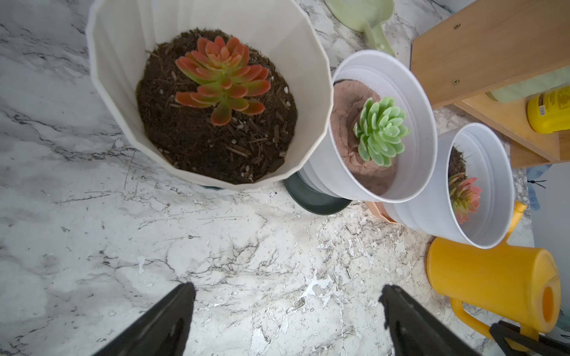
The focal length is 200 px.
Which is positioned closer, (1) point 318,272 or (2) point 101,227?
(2) point 101,227

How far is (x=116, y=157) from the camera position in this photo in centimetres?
19.5

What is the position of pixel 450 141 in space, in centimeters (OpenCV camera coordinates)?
(16.8, -3.9, 20.7)

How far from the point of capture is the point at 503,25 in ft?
0.912

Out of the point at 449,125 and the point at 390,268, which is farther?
the point at 449,125

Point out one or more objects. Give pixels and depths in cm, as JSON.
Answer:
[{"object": "green succulent", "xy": [381, 130], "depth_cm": 18.2}, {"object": "cream faceted pot", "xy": [308, 61], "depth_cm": 16.0}, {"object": "worktop", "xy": [154, 230], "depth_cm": 20.1}, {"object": "pink succulent", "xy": [464, 197], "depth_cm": 23.2}, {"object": "orange succulent", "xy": [222, 79], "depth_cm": 13.6}]

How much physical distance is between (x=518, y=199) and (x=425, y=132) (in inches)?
21.14

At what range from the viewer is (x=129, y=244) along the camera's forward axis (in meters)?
0.192

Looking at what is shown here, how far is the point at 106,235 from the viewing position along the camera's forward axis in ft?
0.610

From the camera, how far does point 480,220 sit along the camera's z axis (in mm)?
256

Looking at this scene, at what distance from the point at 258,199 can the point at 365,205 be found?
17.0 centimetres

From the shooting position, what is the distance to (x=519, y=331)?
25.3 centimetres

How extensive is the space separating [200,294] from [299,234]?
128 millimetres

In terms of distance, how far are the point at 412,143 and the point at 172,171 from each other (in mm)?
233

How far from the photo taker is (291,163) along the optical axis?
0.145 m

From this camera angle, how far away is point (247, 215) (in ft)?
0.780

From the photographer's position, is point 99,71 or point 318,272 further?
point 318,272

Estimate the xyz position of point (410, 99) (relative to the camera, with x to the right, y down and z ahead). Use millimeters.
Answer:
(131, -82, 213)
